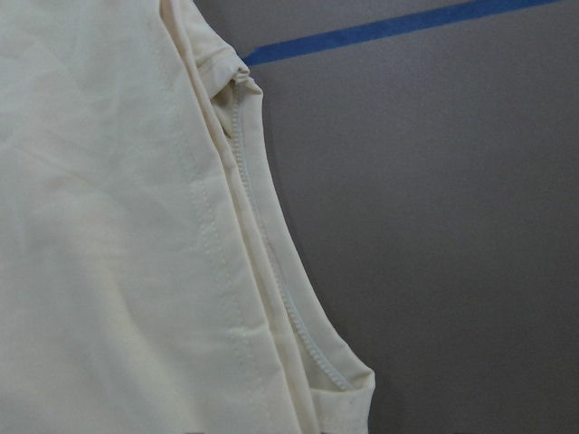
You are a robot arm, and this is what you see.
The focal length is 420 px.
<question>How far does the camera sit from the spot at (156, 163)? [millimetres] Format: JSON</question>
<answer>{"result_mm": 222}</answer>
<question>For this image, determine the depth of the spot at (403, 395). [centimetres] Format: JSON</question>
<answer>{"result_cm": 19.3}</answer>
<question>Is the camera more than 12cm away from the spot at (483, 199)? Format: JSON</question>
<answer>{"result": true}</answer>
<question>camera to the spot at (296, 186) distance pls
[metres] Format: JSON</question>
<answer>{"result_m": 0.215}</answer>
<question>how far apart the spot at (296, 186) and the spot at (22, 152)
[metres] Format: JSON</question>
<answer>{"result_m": 0.154}</answer>
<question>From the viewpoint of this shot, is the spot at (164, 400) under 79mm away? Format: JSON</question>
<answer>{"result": false}</answer>
